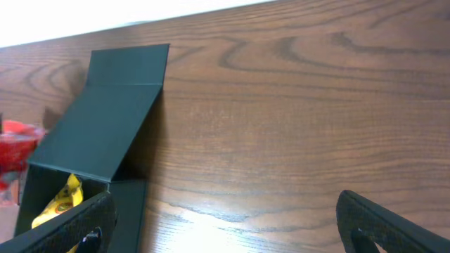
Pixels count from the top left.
how far from the black box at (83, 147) are the gripper tips right now
No need to be exact. Reply in plain English. Answer: My estimate: 356 millimeters.
How far should you strafe to line up with the snack bag at (67, 199)? No need to be exact. Reply in plain English. Answer: Best guess: 280 millimeters to the left.
What's the range from the camera to the snack bag at (67, 199)? No need to be exact. Reply in plain English. Answer: 406 millimeters, roughly.
